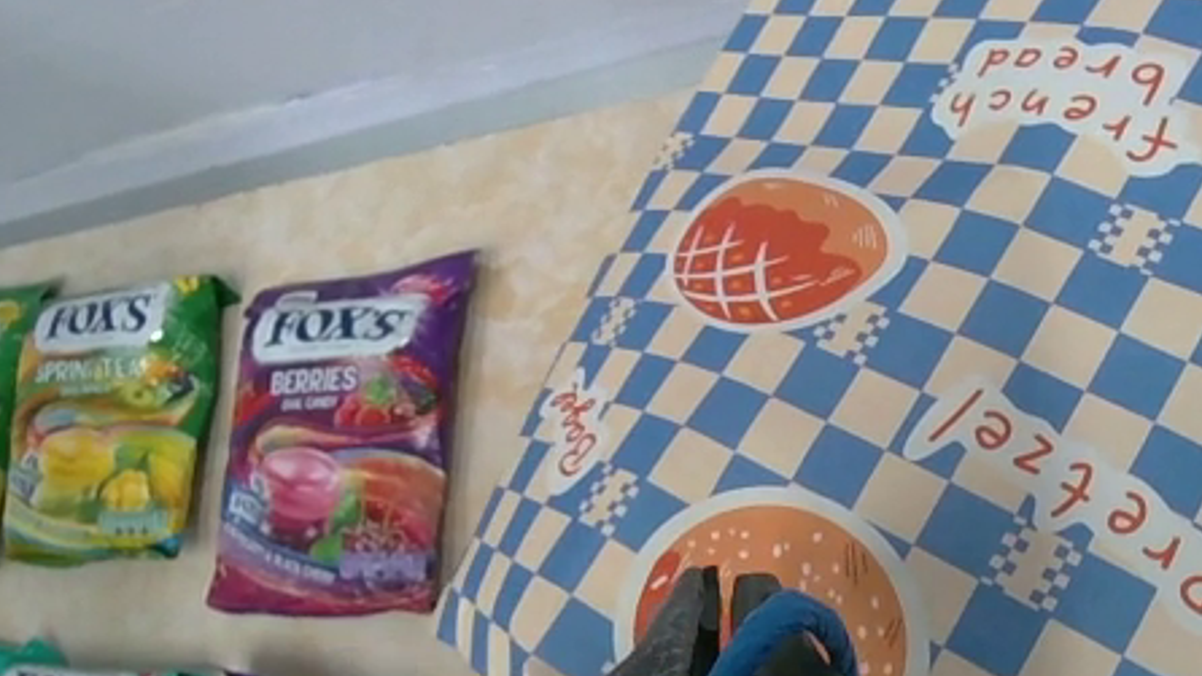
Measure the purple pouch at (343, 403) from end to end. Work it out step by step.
Physical size: about 15.7 cm
Endpoints: (320, 615), (358, 278)
Apparent size = sqrt((358 - 320)^2 + (615 - 278)^2) = 339 px
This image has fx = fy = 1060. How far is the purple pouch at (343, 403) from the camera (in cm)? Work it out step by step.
Depth = focal length * physical size / apparent size = 1060 * 15.7 / 339 = 49.1 cm
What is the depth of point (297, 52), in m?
0.510
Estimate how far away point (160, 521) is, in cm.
50.4
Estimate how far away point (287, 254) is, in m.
0.538
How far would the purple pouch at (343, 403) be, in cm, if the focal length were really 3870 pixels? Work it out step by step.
Depth = focal length * physical size / apparent size = 3870 * 15.7 / 339 = 179.2 cm
